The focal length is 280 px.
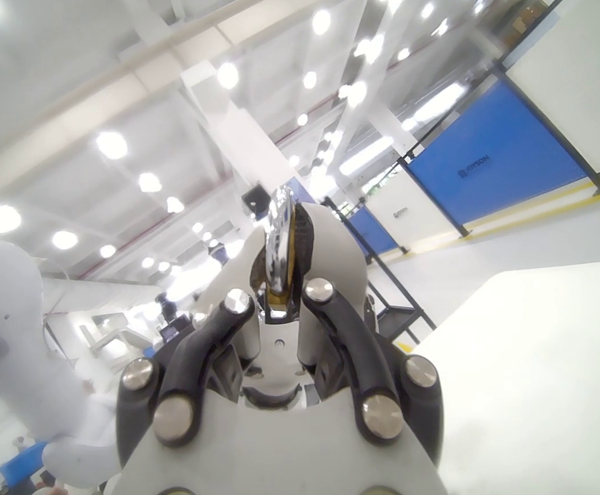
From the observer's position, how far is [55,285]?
499.9 cm

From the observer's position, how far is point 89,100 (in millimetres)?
3183

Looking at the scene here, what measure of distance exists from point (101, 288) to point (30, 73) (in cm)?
467.1

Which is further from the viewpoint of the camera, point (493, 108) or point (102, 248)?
point (102, 248)

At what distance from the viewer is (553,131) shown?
6.248 ft

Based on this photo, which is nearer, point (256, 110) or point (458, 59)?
point (256, 110)

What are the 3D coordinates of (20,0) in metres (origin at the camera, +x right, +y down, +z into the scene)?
(-2.761, -2.431, 2.191)

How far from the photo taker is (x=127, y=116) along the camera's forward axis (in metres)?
3.627

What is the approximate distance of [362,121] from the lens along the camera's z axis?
664.9cm

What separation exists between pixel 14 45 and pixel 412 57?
6.794 meters

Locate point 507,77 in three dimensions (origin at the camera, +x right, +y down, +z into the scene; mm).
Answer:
(1502, -1224, 1896)

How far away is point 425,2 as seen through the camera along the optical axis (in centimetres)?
469.8

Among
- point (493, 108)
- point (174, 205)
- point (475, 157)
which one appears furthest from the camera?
point (174, 205)

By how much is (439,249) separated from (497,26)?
215.91 inches

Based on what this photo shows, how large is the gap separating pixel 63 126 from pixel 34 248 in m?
2.606

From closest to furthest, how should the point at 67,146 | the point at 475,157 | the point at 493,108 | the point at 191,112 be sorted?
the point at 493,108 → the point at 475,157 → the point at 67,146 → the point at 191,112

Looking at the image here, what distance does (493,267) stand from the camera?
2.198 m

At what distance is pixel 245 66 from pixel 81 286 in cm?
548.9

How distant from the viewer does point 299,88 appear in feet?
17.098

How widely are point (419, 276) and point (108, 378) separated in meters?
6.150

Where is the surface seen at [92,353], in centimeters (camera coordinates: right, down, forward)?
(-431.5, 223.3, 556.2)

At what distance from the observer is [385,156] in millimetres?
6912

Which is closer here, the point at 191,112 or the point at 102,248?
the point at 191,112
